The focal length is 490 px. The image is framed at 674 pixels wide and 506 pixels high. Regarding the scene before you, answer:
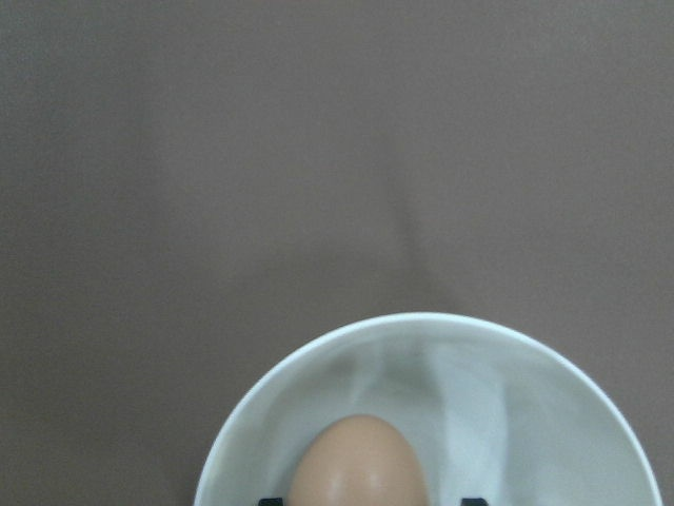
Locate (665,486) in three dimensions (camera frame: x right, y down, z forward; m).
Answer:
(0.112, 0.079, 0.166)

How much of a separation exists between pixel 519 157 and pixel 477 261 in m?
0.040

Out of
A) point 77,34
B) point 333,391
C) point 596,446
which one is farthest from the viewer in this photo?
point 77,34

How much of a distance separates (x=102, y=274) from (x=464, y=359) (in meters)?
0.130

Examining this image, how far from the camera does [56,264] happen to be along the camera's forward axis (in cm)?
17.7

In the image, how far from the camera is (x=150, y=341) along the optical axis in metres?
0.174

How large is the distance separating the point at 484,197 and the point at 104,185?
137mm

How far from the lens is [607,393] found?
6.63 inches

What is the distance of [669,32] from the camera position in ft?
0.569

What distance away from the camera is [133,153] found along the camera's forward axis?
0.178 metres

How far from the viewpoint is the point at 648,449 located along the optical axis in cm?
16.7

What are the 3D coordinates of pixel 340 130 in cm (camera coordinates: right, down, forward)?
(0.1, -4.5, 17.6)

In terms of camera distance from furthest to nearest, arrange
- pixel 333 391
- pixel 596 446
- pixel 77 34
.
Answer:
1. pixel 77 34
2. pixel 333 391
3. pixel 596 446

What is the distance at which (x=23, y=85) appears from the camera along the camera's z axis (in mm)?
181

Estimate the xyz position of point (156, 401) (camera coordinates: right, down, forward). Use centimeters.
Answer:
(-6.4, 5.1, 17.3)

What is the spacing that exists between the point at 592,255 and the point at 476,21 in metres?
0.093

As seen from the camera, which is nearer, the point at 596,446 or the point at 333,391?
the point at 596,446

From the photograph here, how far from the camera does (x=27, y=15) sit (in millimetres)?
183

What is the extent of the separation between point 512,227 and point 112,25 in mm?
164

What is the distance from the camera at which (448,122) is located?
175 millimetres

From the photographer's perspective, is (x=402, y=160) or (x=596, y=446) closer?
(x=596, y=446)
